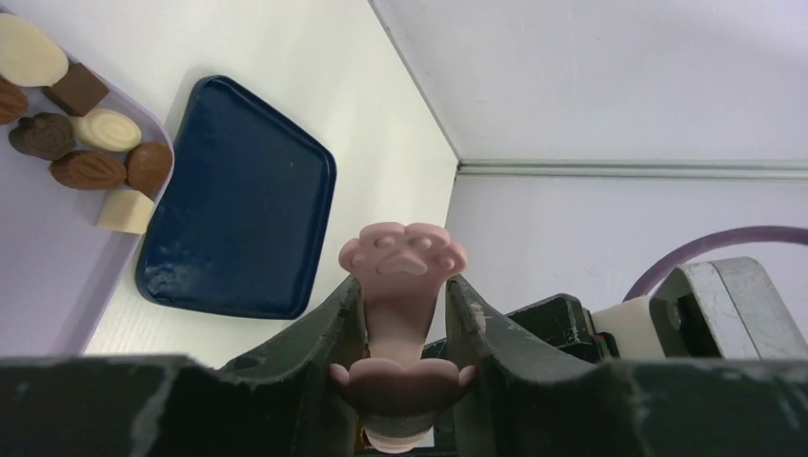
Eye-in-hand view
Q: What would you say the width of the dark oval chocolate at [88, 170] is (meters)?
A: 0.02 metres.
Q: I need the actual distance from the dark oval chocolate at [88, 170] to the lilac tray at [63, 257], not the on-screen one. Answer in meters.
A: 0.05 metres.
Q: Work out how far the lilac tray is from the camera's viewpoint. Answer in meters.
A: 0.24 metres.
